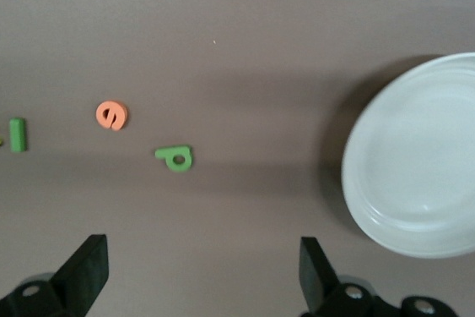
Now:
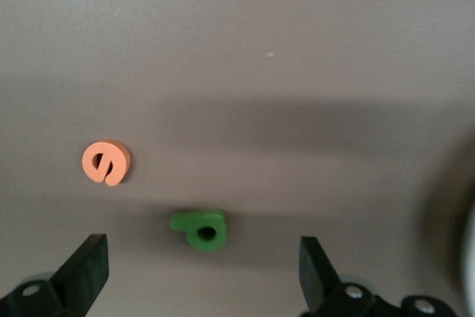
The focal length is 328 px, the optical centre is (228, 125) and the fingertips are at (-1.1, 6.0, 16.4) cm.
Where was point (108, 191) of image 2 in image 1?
[113, 134]
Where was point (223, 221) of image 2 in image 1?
[189, 151]
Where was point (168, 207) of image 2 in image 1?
[153, 143]
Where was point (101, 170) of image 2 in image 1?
[108, 120]
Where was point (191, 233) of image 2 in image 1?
[169, 159]
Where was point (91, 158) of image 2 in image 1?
[102, 112]
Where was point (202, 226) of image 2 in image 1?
[176, 154]
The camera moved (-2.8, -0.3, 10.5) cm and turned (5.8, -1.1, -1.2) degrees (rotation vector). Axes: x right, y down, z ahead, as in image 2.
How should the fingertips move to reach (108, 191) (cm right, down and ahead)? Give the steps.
Match in image 1: (113, 134)
Lens distortion: small
Without the rotation = (113, 134) rotated by (-5.8, 1.1, 1.2) degrees = (119, 165)
Shift in y = 165 − 191 = -26 px
Pixels from centre = 165 − 125 = 40 px
Depth = (focal length × move down − pixels from centre × move ahead) ÷ shift = (328 × (-0.3) − 40 × 10.5) ÷ (-26) = (-98.4 − 420) ÷ (-26) = -518.4 ÷ (-26) = 19.9 cm
Right of the camera = (x − centre x) × depth ÷ focal length = (108 − 228) × 19.9 ÷ 328 = -7.3 cm
Down from the camera = (y − centre y) × depth ÷ focal length = (191 − 125) × 19.9 ÷ 328 = 4.0 cm
From the fingertips = (right, down, depth) − fingertips = (-7.3, 4.0, 19.9) − (-1.1, 6.0, 16.4) = (-6.2, -2.0, 3.5) cm
Between the fingers? no
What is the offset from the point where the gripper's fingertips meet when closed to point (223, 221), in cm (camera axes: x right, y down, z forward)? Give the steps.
Match in image 1: (189, 151)
Lens distortion: small
Without the rotation = (189, 151) rotated by (-5.8, 1.1, 1.2) degrees = (194, 184)
Shift in y = 184 − 221 = -37 px
Pixels from centre = 184 − 125 = 59 px
Depth = (focal length × move down − pixels from centre × move ahead) ÷ shift = (328 × (-0.3) − 59 × 10.5) ÷ (-37) = (-98.4 − 619.5) ÷ (-37) = -717.9 ÷ (-37) = 19.4 cm
Right of the camera = (x − centre x) × depth ÷ focal length = (223 − 228) × 19.4 ÷ 328 = -0.3 cm
Down from the camera = (y − centre y) × depth ÷ focal length = (221 − 125) × 19.4 ÷ 328 = 5.7 cm
From the fingertips = (right, down, depth) − fingertips = (-0.3, 5.7, 19.4) − (-1.1, 6.0, 16.4) = (0.8, -0.3, 3.0) cm
Between the fingers? no
